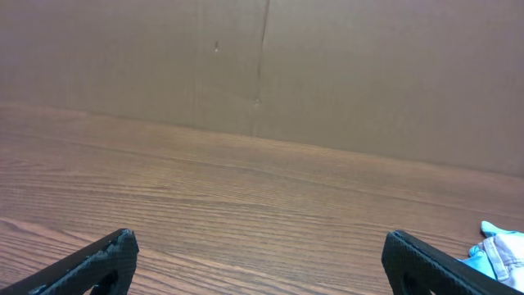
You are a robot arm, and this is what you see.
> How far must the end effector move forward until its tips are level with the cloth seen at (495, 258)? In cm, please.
Around 16cm.
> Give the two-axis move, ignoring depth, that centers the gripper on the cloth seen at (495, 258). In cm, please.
28cm right, then 18cm down.
